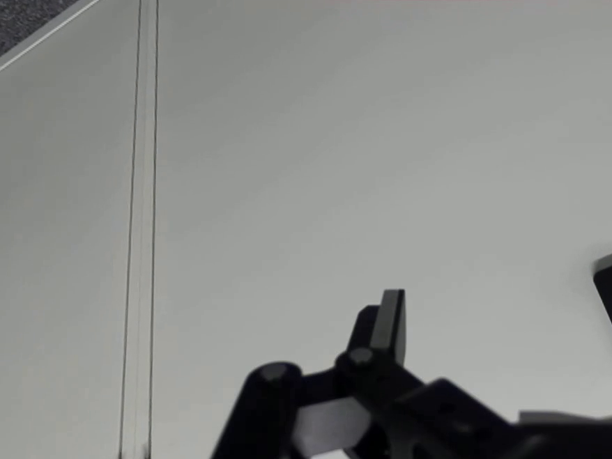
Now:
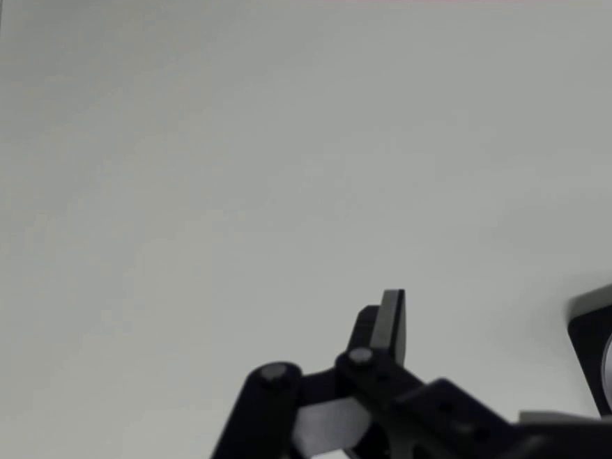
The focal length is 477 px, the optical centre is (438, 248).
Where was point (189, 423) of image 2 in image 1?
[324, 360]
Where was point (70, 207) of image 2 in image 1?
[222, 215]
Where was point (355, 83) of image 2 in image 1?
[437, 121]
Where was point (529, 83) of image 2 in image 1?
[562, 120]
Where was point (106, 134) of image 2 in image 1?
[246, 162]
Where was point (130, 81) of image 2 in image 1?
[263, 124]
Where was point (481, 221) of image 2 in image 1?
[531, 212]
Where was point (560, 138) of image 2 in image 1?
[585, 155]
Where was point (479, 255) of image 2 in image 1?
[530, 235]
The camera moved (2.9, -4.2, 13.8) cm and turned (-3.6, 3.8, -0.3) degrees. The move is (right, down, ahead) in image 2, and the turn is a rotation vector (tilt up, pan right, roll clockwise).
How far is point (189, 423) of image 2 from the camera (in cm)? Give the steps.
Same point in image 1: (324, 360)
Lens distortion: small
Corrected for the turn = (324, 360) rotated by (3.6, -3.8, 0.3) degrees = (291, 330)
Shift in x = 291 - 189 = 102 px
Pixels from centre = 291 - 438 = -147 px
Depth = (focal length * move right - pixels from centre * move ahead) / shift = (477 * 2.9 - (-147) * 13.8) / 102 = (1383.3 - (-2028.6)) / 102 = 3411.9 / 102 = 33.5 cm
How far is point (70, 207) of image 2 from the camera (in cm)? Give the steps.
Same point in image 1: (222, 215)
Lens distortion: small
Corrected for the turn = (222, 215) rotated by (3.6, -3.8, 0.3) degrees = (181, 182)
Shift in x = 181 - 70 = 111 px
Pixels from centre = 181 - 438 = -257 px
Depth = (focal length * move right - pixels from centre * move ahead) / shift = (477 * 2.9 - (-257) * 13.8) / 111 = (1383.3 - (-3546.6)) / 111 = 4929.9 / 111 = 44.4 cm
